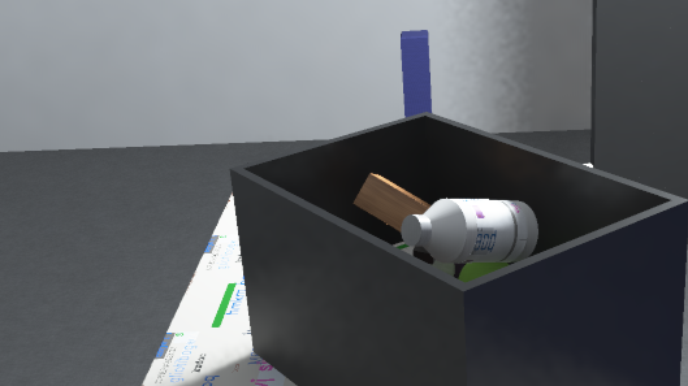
Q1. please estimate depth for the block near (388, 202)
A1. 44.9 in

Q2. If I'm looking through this camera, how far away is the bottle near (474, 230)?
A2. 39.9 in

Q3. Give me the depth of the spot at (280, 365).
A3. 45.1 in

Q4. Could you estimate how far the spot at (567, 326) is from the camera?
A4. 35.4 in

Q5. What's the range from the camera to the spot at (596, 172)?
A5. 40.4 in

Q6. Say whether the spot at (423, 198) sits closer to the lens than the spot at (667, 367) does.
A6. no

